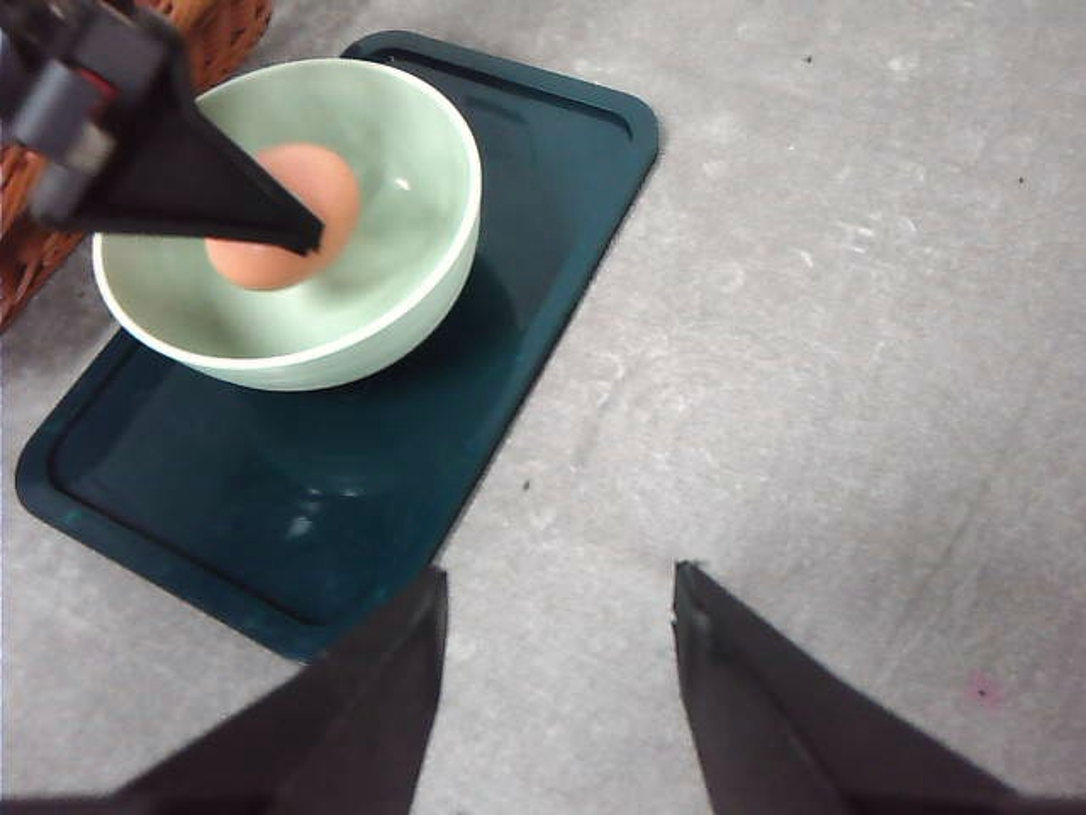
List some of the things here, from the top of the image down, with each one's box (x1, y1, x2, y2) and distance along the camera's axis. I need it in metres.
brown wicker basket: [0, 0, 272, 333]; 0.358 m
dark green tray: [17, 32, 658, 659]; 0.276 m
light green bowl: [93, 59, 482, 391]; 0.297 m

